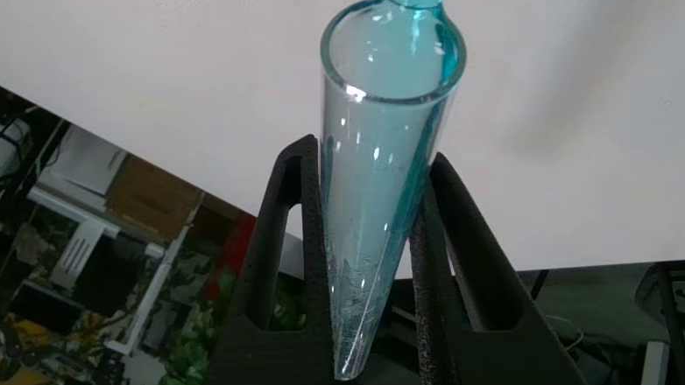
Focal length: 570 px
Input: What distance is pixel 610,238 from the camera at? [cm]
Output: Roughly 27.5cm from the viewpoint.
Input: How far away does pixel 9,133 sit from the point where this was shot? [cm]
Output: Somewhere near 226.5cm.
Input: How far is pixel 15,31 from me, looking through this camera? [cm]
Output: It's about 30.9cm away.
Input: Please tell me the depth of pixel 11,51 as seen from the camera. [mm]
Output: Maybe 336mm.
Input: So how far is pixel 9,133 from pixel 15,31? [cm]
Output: About 229.8cm, straight-line.
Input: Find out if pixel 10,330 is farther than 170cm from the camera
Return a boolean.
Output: True
